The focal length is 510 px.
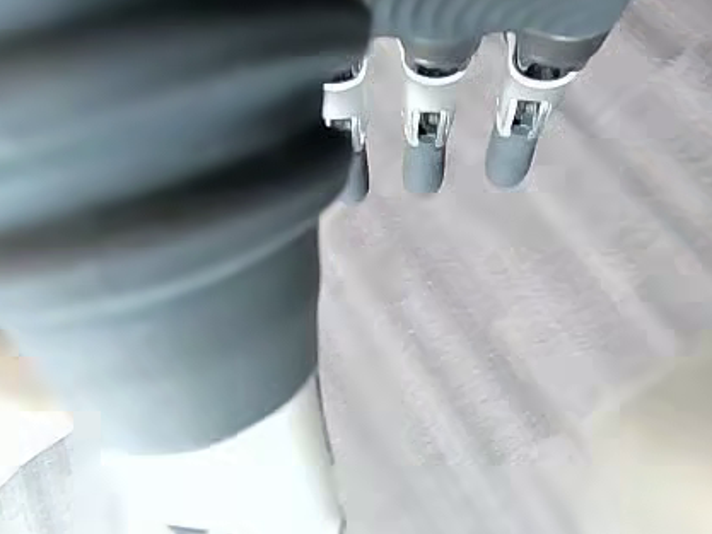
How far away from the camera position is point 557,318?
0.568 meters

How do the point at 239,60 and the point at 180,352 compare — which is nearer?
the point at 239,60

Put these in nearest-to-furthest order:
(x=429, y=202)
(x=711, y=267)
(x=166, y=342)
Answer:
(x=166, y=342)
(x=711, y=267)
(x=429, y=202)

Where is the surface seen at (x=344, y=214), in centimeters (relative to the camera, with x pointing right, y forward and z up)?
(-1.5, 70.9, 7.4)

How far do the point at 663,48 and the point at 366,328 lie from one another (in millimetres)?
479

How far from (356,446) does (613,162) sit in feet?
1.508

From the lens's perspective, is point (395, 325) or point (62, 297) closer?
point (62, 297)

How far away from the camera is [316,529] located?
0.132 metres

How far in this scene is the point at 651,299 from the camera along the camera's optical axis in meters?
0.527

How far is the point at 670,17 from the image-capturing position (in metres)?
0.540

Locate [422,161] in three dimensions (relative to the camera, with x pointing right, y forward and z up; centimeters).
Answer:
(2.3, 17.2, 3.6)

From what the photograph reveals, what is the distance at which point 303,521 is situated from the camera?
5.00 inches

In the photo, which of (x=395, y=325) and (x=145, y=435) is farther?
(x=395, y=325)

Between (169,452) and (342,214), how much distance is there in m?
0.626

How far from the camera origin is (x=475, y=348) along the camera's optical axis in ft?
1.992

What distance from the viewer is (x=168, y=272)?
63 millimetres

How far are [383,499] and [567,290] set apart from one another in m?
0.333

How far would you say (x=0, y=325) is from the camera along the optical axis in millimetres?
66

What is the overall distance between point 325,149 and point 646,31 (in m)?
0.636

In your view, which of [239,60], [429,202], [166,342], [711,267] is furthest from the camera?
[429,202]

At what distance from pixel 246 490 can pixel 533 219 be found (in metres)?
0.554

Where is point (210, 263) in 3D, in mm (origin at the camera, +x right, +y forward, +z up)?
(-18, 65, 1)

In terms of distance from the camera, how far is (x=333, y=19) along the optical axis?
56 mm
